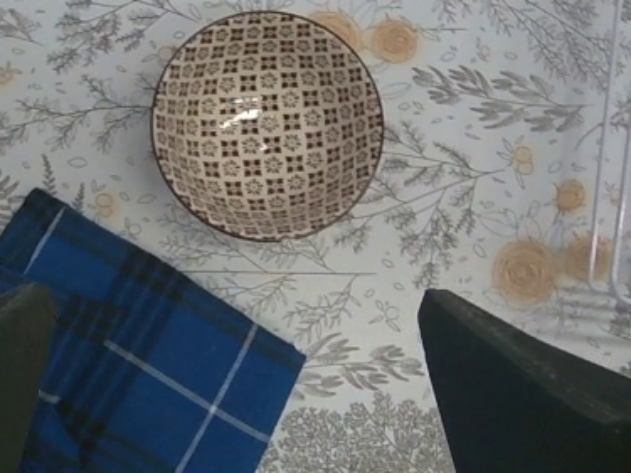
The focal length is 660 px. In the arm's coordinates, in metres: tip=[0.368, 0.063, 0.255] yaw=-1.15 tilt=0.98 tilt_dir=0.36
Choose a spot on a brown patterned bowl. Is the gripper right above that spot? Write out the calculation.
Brown patterned bowl: pixel (268, 125)
Going straight down, the gripper lands at: (204, 293)
Gap right in the image ≈ 0.036 m
Gap up in the image ≈ 0.096 m
Image right, in the arm's axes = (cos(yaw), sin(yaw)) = (cos(-1.15), sin(-1.15)) = (0.408, -0.913)
Image up, in the arm's axes = (-sin(yaw), cos(yaw)) = (0.913, 0.408)
Move = gap right * image right + gap up * image up = 0.036 * (0.408, -0.913) + 0.096 * (0.913, 0.408) = (0.102, 0.006) m
New position = tip + move = (0.368, 0.063) + (0.102, 0.006) = (0.470, 0.069) m
Distance to move = sqrt(0.102^2 + 0.006^2) = 0.102 m
Lined up (within 0.02 m)? 0.102 >= 0.02, so no
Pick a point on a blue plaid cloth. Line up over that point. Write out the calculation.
Blue plaid cloth: pixel (103, 419)
Going straight down, the gripper lands at: (204, 293)
Gap right in the image ≈ -0.053 m
Gap up in the image ≈ -0.066 m
Image right, in the arm's axes = (cos(yaw), sin(yaw)) = (cos(-1.15), sin(-1.15)) = (0.408, -0.913)
Image up, in the arm's axes = (-sin(yaw), cos(yaw)) = (0.913, 0.408)
Move = gap right * image right + gap up * image up = -0.053 * (0.408, -0.913) + (-0.066) * (0.913, 0.408) = (-0.082, 0.021) m
New position = tip + move = (0.368, 0.063) + (-0.082, 0.021) = (0.286, 0.084) m
Distance to move = sqrt((-0.082)^2 + 0.021^2) = 0.085 m
Lined up already (within 0.02 m)? 0.085 >= 0.02, so no
